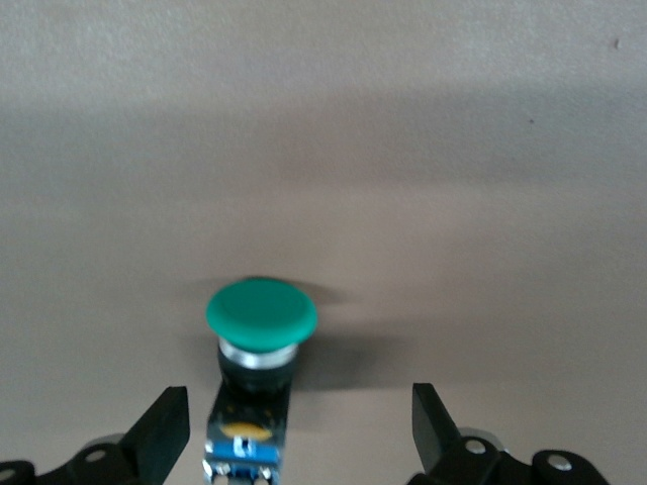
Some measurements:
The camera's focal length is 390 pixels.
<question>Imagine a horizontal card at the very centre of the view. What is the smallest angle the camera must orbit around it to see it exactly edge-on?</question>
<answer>68 degrees</answer>
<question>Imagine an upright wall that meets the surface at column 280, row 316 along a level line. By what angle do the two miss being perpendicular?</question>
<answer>79 degrees</answer>
